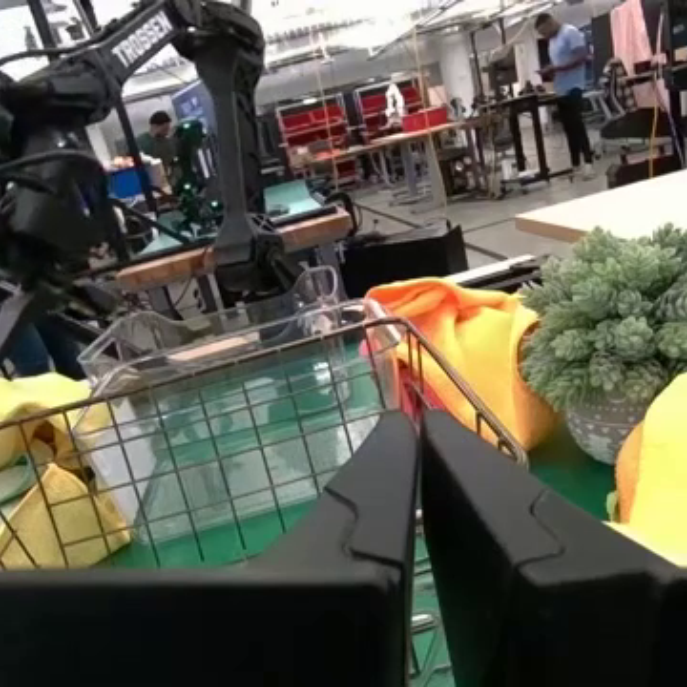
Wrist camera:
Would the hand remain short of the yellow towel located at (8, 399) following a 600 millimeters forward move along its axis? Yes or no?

No

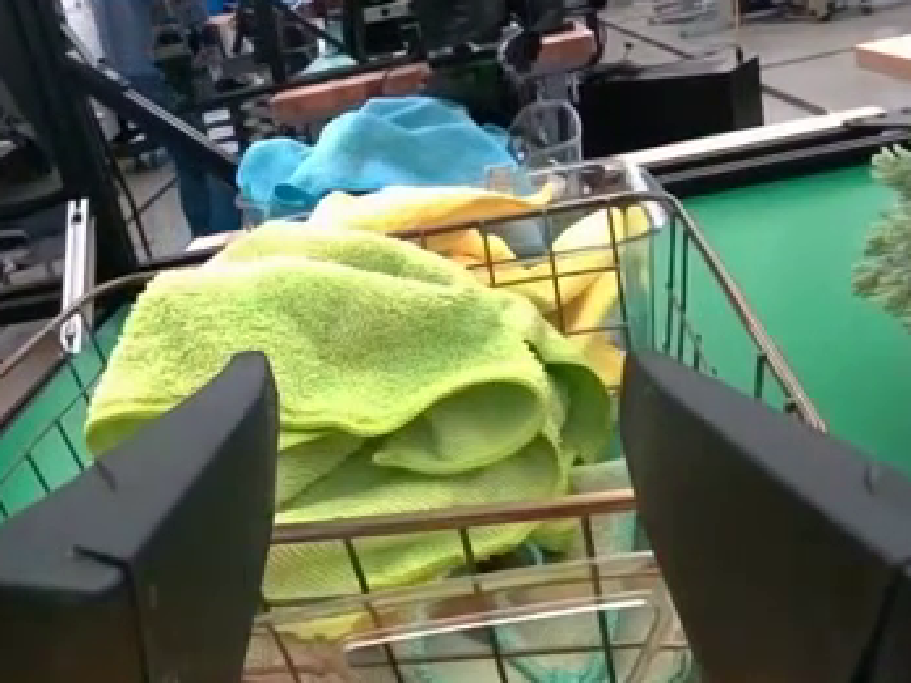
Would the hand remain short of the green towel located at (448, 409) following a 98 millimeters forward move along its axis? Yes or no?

Yes

